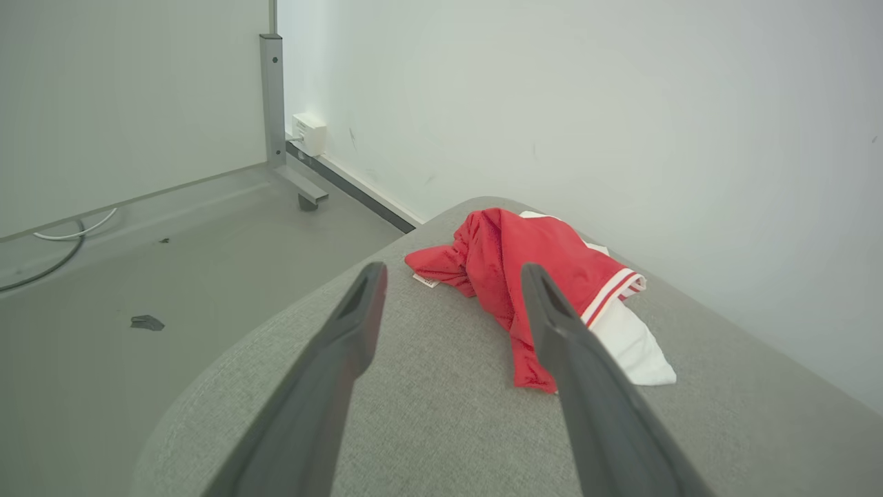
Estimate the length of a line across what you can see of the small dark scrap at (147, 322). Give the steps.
Real size ≈ 6.0 cm
Edge pixels: (131, 320), (164, 325)
Size in the image = √((164 - 131)² + (325 - 320)²) = 33 px
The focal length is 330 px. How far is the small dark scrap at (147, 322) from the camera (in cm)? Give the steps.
Distance = focal length × real size / size in the image = 330 × 6.0 / 33 = 60.0 cm
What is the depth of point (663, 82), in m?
0.474
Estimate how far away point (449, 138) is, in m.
0.695
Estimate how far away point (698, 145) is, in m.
0.480
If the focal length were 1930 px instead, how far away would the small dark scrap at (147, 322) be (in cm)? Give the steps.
Distance = focal length × real size / size in the image = 1930 × 6.0 / 33 = 350.9 cm
